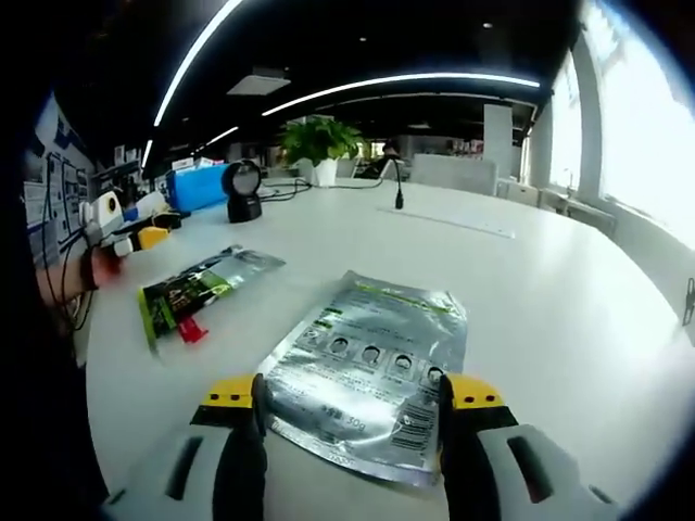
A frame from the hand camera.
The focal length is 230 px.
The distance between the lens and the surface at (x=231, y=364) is 0.123 m.
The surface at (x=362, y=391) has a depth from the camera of 0.108 m.
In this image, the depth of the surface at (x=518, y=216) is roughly 0.522 m.
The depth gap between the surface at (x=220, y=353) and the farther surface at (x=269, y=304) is 0.060 m.
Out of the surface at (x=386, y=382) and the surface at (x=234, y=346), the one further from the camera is the surface at (x=234, y=346).
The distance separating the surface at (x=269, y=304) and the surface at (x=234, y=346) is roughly 0.058 m.
